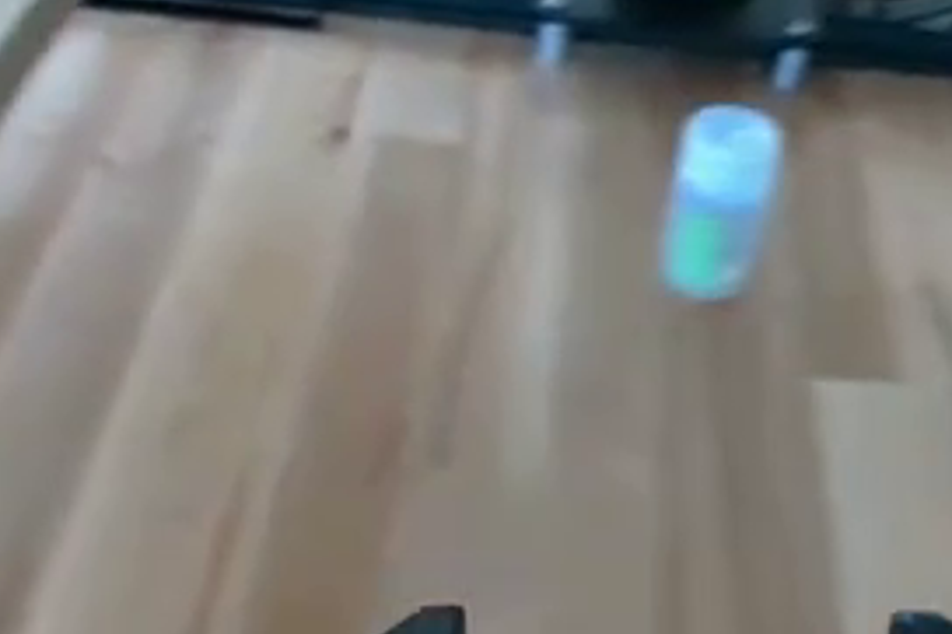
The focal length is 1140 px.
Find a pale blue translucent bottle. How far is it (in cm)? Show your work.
Pixel: (733, 138)
Endpoints: (707, 298), (738, 107)
Size in pixels = √((738 - 707)² + (298 - 107)²) = 193 px
Physical size ≈ 6.4 cm
Distance from the camera = focal length · physical size / size in pixels = 1140 · 6.4 / 193 = 37.8 cm
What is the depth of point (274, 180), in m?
0.421
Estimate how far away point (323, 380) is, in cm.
36.0
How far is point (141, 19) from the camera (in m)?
0.480
